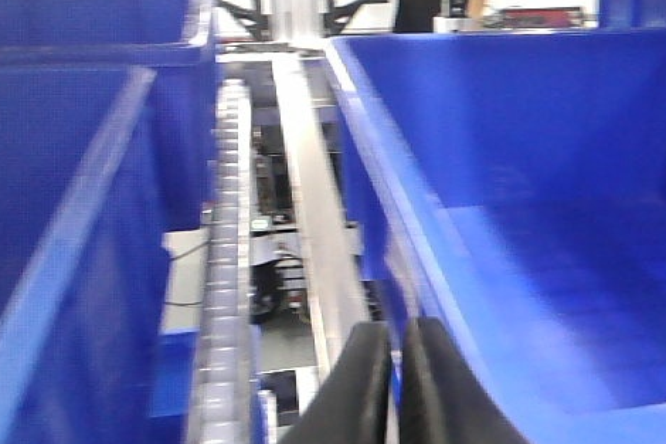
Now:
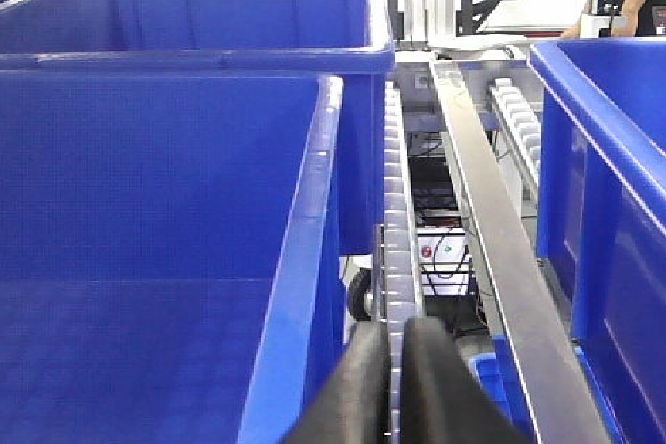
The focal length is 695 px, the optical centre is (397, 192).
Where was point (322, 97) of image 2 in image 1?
[127, 85]
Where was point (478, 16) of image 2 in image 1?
[342, 18]
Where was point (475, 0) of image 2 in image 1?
[339, 3]
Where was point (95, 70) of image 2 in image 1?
out of view
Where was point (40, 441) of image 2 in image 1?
out of view
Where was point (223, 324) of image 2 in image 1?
hidden
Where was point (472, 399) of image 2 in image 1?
on the gripper
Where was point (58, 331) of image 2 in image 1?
out of view
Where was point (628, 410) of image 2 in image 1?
hidden
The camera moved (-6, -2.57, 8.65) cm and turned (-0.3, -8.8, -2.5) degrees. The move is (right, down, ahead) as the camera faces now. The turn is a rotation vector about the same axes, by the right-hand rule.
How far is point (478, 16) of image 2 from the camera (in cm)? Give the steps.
Same point in image 1: (342, 18)
Lens distortion: small
Without the rotation = (342, 18) rotated by (0.3, 8.8, 2.5) degrees = (457, 14)
Disparity in x = 457 - 478 = -21 px
Pixels from centre = 457 - 397 = 60 px
Depth = (focal length * move right - pixels from centre * move ahead) / disparity = (695 * (-6) - 60 * 8.65) / (-21) = (-4170 - 519) / (-21) = -4689 / (-21) = 223.3 cm
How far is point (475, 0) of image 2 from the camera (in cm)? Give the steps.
Same point in image 1: (339, 3)
Lens distortion: small
Without the rotation = (339, 3) rotated by (0.3, 8.8, 2.5) degrees = (454, -1)
Disparity in x = 454 - 475 = -21 px
Pixels from centre = 454 - 397 = 57 px
Depth = (focal length * move right - pixels from centre * move ahead) / disparity = (695 * (-6) - 57 * 8.65) / (-21) = (-4170 - 493.05) / (-21) = -4663.05 / (-21) = 222.1 cm
